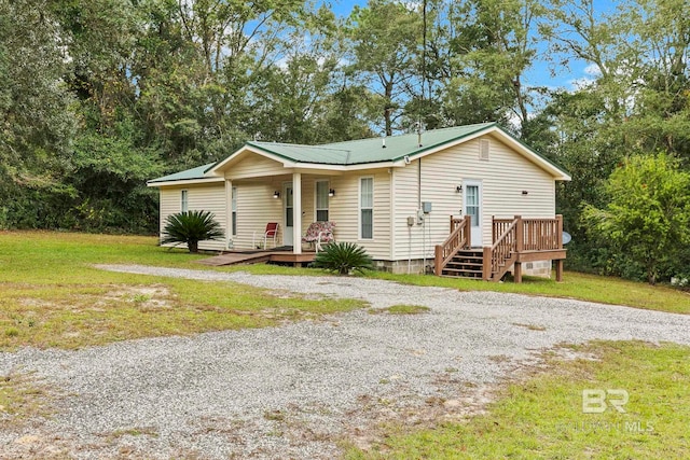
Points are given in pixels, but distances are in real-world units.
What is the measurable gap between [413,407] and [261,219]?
47.6 ft

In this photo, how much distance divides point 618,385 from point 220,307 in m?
5.28

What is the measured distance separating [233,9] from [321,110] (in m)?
7.09

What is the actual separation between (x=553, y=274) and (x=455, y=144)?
610 cm

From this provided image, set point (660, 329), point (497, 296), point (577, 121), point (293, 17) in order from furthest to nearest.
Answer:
1. point (293, 17)
2. point (577, 121)
3. point (497, 296)
4. point (660, 329)

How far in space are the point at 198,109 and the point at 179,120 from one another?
117 centimetres

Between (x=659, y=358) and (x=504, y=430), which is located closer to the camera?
(x=504, y=430)

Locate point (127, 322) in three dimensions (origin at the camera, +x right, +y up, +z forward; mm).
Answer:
(-2573, -1098, 7273)

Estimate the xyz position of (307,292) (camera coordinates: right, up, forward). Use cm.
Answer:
(-63, -106, 1045)

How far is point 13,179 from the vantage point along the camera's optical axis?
68.6 ft

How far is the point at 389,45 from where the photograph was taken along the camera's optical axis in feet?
107

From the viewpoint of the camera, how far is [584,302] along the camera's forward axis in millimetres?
10852

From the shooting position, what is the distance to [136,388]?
15.8 feet

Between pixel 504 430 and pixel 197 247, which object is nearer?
pixel 504 430

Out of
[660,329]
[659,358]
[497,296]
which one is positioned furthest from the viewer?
[497,296]

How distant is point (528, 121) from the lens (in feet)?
91.9

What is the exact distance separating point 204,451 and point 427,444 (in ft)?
4.40

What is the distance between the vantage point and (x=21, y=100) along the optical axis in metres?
12.4

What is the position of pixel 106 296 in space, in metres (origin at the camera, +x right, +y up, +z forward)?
(-3.55, -0.99, 9.13)

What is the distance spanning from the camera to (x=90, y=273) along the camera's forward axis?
12648 mm

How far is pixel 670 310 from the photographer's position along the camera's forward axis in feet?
36.0

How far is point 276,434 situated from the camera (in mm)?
3875
